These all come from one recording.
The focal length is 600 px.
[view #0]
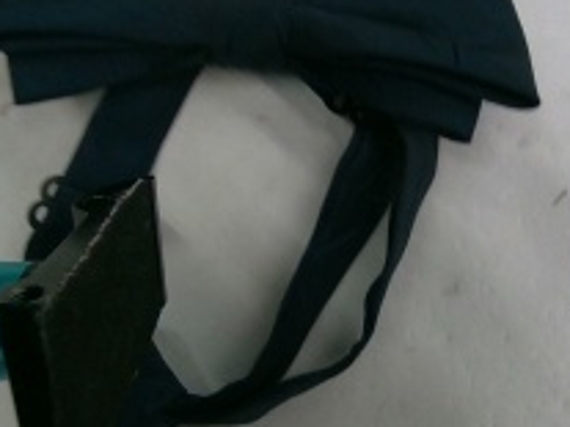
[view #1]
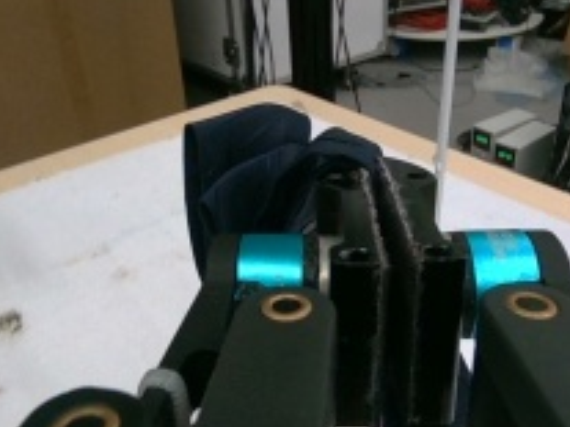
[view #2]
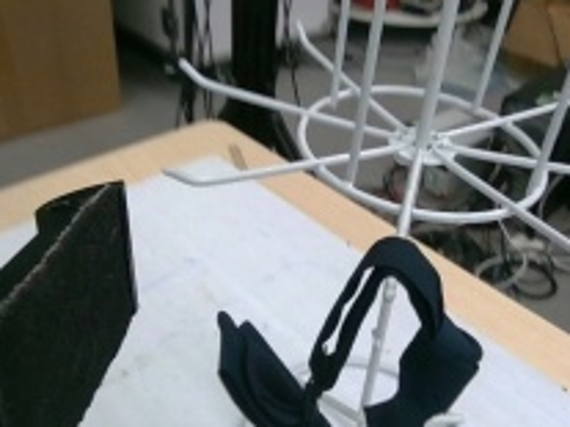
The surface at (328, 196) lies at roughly 593mm from the camera.
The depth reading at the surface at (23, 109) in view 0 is 144mm.
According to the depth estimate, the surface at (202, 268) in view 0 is 135mm from the camera.
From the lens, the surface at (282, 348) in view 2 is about 418mm away.
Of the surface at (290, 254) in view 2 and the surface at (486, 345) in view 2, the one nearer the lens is the surface at (486, 345) in view 2.
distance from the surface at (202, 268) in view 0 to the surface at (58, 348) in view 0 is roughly 68mm
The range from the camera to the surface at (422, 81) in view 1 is 2645mm.
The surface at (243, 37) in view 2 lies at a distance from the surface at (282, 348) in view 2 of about 1101mm.
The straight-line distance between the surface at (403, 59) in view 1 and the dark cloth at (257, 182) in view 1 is 2951mm.
